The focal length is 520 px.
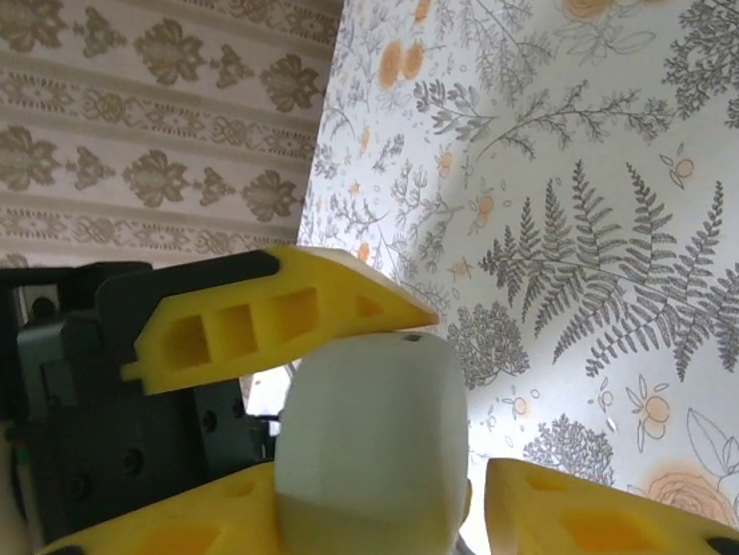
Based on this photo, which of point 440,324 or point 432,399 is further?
point 440,324

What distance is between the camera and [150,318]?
0.110 m

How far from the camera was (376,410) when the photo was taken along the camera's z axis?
0.264 ft

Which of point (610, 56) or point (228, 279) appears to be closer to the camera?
point (228, 279)

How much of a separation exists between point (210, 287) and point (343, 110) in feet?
1.495

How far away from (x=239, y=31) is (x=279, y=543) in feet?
2.055

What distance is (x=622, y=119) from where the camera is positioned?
0.237 m

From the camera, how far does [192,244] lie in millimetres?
669

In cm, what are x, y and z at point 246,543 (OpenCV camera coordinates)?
(-1.5, 3.3, 6.4)

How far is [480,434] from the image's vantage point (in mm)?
309

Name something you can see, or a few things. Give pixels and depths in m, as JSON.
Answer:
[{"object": "case", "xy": [371, 454], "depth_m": 0.078}]

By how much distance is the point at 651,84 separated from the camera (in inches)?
8.86

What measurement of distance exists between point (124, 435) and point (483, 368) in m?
0.225

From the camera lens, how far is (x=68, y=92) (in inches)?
22.00

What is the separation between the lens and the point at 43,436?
4.41 inches

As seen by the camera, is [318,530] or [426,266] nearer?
[318,530]

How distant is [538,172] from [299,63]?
446 millimetres

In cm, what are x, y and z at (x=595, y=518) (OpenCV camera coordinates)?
(3.1, 3.3, 6.9)
